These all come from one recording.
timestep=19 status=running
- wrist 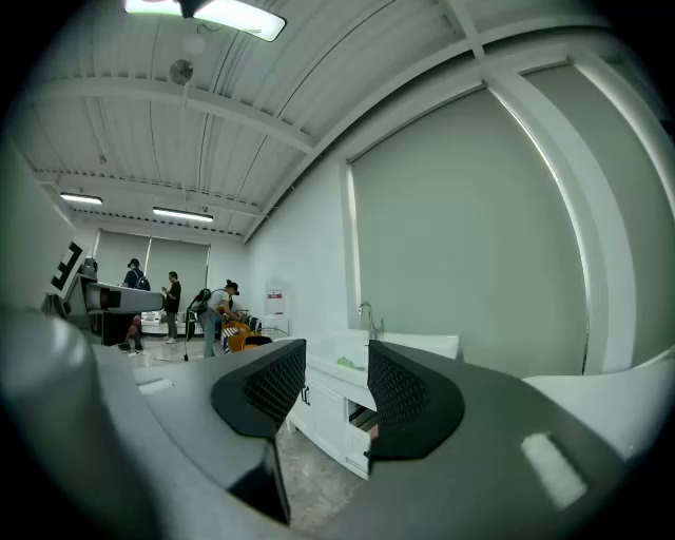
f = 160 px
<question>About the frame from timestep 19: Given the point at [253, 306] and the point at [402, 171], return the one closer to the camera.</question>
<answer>point at [402, 171]</answer>
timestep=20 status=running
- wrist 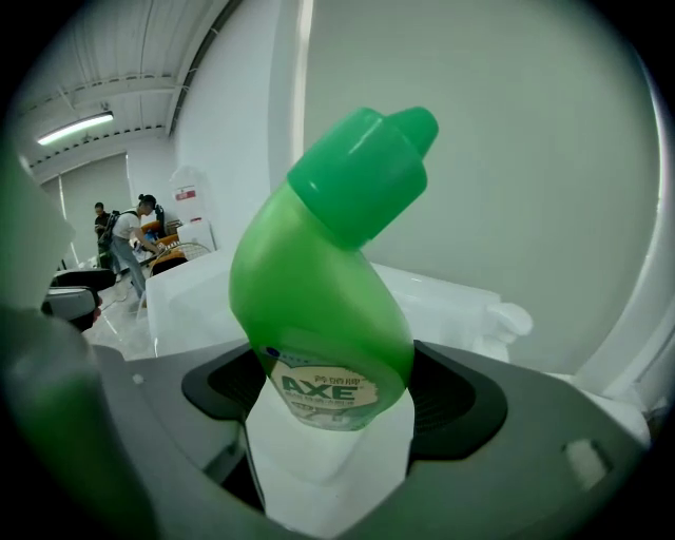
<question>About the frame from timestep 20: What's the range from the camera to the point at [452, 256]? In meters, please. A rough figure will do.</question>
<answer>0.4</answer>
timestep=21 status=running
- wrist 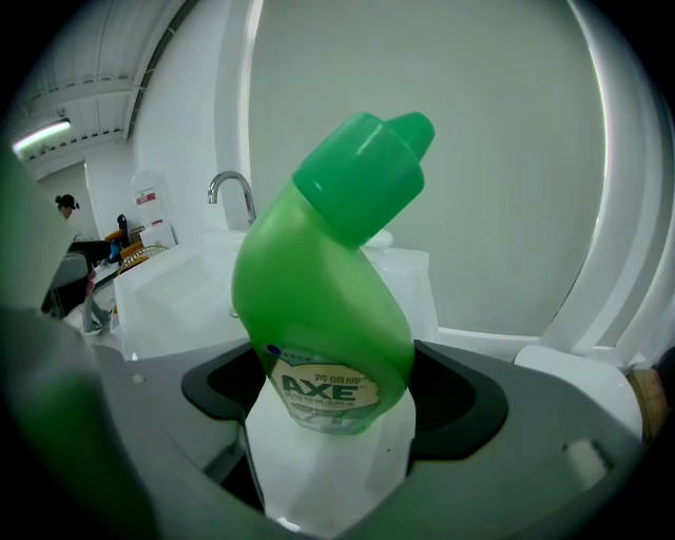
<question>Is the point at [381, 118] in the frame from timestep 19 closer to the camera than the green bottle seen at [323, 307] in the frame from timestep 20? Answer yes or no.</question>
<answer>no</answer>
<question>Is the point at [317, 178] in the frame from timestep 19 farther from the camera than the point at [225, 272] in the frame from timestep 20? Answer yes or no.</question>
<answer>yes</answer>
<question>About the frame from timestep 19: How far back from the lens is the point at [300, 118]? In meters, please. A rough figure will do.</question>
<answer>1.3</answer>
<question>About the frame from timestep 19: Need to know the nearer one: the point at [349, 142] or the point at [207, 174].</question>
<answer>point at [349, 142]</answer>
